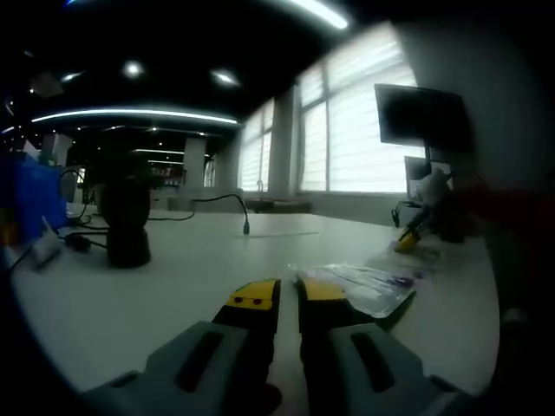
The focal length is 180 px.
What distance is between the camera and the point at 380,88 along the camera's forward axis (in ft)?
2.719

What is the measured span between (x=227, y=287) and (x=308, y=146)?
228.0 centimetres

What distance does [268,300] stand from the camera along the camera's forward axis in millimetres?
85

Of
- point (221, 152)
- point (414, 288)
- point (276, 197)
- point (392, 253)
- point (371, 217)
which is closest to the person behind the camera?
point (414, 288)

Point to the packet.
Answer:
[361,284]

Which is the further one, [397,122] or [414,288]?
[397,122]

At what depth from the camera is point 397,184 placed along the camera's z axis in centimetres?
130.8

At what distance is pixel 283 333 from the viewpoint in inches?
5.65

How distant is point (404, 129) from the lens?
80.2 cm

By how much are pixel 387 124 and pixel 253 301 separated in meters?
1.073

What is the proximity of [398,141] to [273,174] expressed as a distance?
2265mm

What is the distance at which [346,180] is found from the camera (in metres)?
1.802

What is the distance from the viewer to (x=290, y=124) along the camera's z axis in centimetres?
250.3

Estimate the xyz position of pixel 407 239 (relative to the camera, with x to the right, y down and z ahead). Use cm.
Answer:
(28.5, 8.6, 34.6)

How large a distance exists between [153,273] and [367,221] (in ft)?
5.357

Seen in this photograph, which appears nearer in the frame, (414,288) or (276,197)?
(414,288)

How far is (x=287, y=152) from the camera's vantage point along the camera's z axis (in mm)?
2585

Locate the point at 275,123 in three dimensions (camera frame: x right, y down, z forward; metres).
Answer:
(-0.130, -1.328, 2.900)
